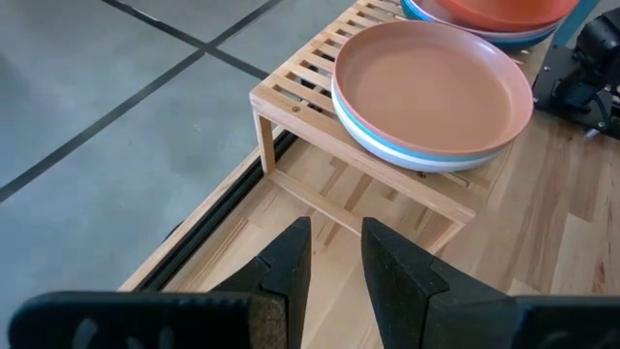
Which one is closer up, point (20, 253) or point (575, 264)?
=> point (575, 264)
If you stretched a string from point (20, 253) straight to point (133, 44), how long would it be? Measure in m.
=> 1.44
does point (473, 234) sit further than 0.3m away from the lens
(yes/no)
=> Yes.
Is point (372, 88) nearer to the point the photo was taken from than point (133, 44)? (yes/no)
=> Yes.
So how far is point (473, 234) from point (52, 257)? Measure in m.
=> 1.53
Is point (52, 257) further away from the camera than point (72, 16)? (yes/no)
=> No.
